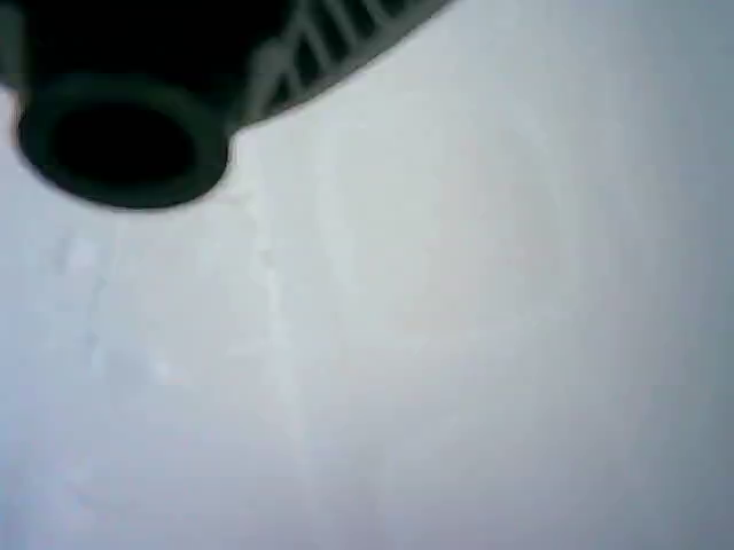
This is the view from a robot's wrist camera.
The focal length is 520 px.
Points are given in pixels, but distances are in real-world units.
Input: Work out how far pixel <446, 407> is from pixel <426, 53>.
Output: The distance is about 0.159 meters.
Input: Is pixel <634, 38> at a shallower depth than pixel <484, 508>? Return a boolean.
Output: True
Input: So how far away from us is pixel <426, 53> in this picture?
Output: The camera is 0.215 meters from pixel <426, 53>.
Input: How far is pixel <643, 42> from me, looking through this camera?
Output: Maybe 0.215 meters.
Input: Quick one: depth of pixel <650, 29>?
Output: It's about 0.214 meters away.
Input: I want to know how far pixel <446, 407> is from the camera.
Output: Around 0.247 meters.
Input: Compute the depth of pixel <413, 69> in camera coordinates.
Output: I'd estimate 0.216 meters.
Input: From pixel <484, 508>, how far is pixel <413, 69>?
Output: It comes to 0.209 meters.
